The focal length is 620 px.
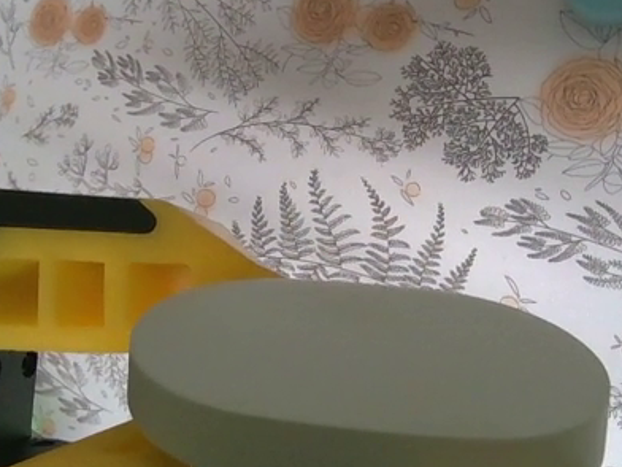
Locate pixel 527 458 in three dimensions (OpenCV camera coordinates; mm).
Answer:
(21, 22, 63)

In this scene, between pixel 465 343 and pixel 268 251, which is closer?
pixel 465 343

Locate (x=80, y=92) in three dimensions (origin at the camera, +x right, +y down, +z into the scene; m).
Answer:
(-0.162, -0.098, 0.418)

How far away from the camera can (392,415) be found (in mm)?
65

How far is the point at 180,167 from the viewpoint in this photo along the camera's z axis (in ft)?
1.257

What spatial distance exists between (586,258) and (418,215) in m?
0.080

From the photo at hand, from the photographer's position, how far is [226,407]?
0.064 m

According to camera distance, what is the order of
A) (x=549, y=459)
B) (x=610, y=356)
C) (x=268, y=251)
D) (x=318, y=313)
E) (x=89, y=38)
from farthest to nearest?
(x=89, y=38) > (x=268, y=251) > (x=610, y=356) > (x=318, y=313) > (x=549, y=459)

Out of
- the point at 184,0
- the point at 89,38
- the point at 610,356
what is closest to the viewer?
the point at 610,356

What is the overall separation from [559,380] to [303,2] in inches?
12.71

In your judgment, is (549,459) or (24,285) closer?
(549,459)

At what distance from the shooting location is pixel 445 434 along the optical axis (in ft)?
0.206

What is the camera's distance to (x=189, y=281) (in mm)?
103

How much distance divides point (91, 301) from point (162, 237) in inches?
0.63

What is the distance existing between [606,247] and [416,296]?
233 mm

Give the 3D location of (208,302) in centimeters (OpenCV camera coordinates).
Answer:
(-1.5, 1.0, 8.7)

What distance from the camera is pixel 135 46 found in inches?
15.81

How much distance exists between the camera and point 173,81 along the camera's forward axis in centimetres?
38.8

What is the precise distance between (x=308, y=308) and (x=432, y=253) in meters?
0.243

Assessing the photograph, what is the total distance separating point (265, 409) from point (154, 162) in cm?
34.5

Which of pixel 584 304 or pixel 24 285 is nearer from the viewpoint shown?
pixel 24 285

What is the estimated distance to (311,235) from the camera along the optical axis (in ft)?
1.141

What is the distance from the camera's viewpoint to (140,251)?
100 mm
